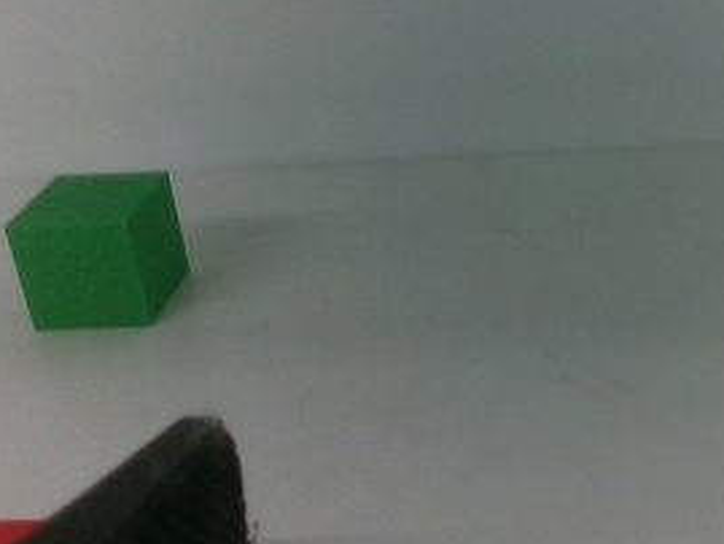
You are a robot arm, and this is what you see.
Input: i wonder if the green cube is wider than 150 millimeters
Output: No.
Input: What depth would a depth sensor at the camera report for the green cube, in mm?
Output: Roughly 508 millimeters.
